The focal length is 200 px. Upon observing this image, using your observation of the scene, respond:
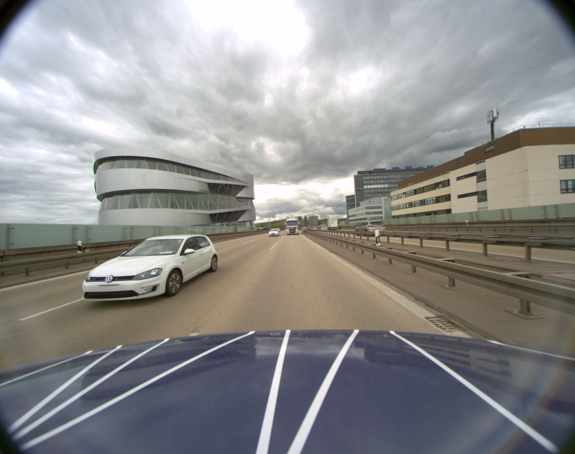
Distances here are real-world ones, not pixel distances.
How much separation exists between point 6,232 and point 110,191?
82.2 meters

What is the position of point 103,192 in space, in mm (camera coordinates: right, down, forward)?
(-64941, -12951, 70831)

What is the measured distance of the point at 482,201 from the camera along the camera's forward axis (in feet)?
134

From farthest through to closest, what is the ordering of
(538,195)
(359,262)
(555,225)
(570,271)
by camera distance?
1. (538,195)
2. (555,225)
3. (359,262)
4. (570,271)

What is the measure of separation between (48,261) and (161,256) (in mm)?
5600

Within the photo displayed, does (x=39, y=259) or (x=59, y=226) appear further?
(x=59, y=226)

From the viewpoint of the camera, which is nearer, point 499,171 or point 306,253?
point 306,253

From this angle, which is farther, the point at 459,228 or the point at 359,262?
the point at 459,228

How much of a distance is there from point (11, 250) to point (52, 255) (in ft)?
4.47

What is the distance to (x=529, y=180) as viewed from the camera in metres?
33.0

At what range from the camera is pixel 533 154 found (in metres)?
33.1

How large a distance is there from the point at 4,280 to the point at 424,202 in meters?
83.0

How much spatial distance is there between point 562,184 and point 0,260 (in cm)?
6281

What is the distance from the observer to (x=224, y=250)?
621 inches

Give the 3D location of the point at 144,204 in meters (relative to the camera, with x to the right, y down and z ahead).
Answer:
(-51.06, -8.90, 71.63)

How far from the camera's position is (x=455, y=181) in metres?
46.4

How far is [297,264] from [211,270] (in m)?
3.61

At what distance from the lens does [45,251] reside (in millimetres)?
8835

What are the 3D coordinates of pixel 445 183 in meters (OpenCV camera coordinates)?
(45.81, -13.42, 59.06)

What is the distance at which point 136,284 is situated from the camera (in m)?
4.20

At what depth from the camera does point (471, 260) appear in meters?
5.77

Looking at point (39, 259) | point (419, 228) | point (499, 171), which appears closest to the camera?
point (39, 259)

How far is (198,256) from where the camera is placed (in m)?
6.23
